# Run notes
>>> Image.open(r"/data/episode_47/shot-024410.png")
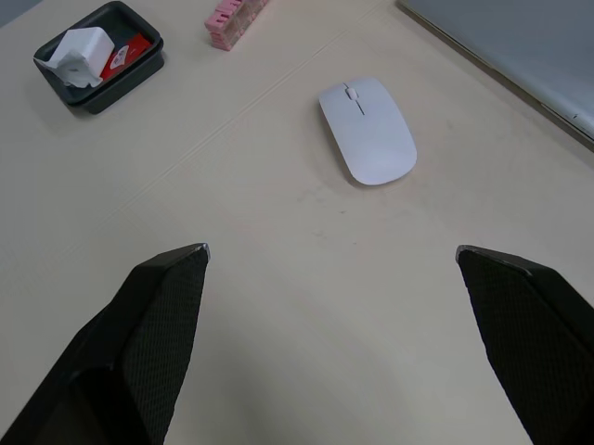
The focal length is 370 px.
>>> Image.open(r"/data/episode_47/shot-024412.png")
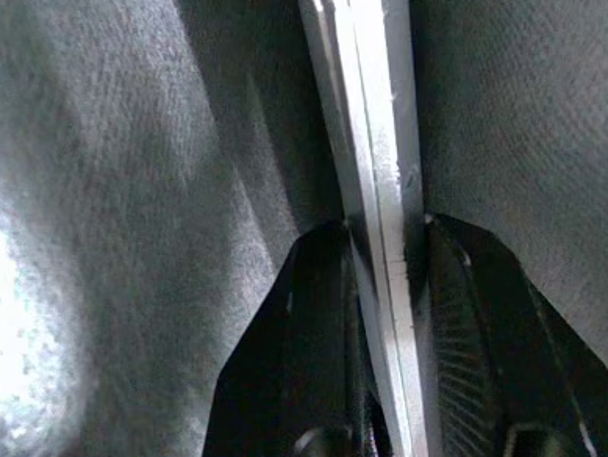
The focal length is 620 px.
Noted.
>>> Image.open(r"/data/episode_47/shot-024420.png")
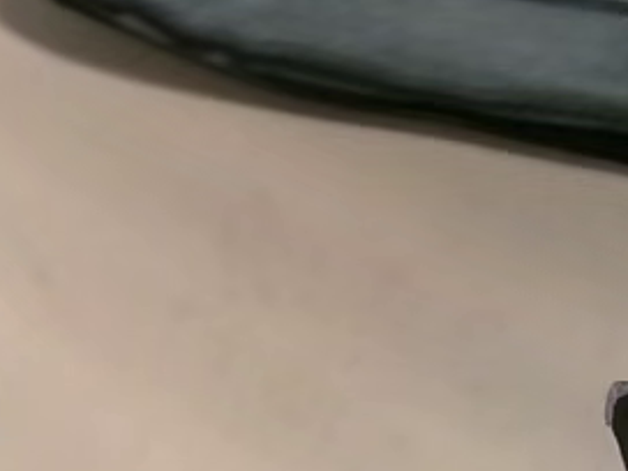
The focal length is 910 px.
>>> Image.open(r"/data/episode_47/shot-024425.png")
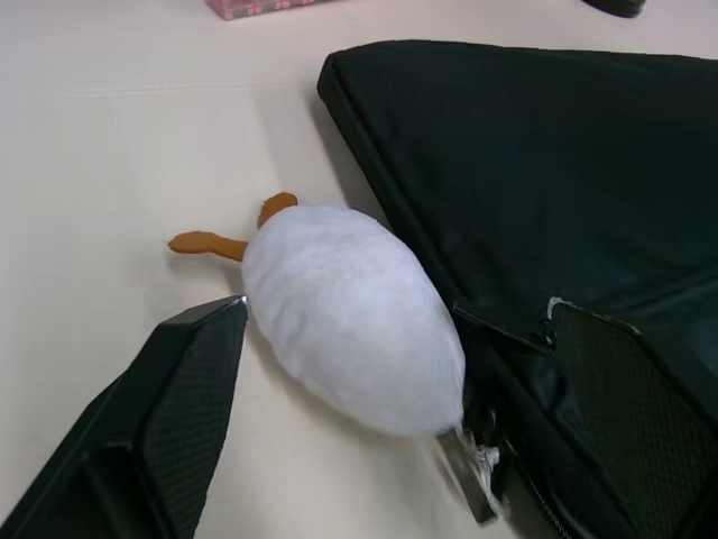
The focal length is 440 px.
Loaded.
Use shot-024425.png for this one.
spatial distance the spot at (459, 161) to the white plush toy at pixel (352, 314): 10 cm
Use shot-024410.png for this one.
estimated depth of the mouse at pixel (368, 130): 29 cm
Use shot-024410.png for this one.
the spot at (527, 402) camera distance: 7 cm
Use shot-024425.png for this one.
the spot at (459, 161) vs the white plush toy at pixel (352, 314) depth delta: 7 cm
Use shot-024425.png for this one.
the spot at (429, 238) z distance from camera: 17 cm
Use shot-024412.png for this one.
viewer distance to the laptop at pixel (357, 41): 7 cm
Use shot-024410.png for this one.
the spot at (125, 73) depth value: 38 cm
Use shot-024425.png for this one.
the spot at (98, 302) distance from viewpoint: 16 cm
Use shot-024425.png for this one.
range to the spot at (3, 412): 13 cm
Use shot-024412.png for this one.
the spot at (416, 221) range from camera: 9 cm
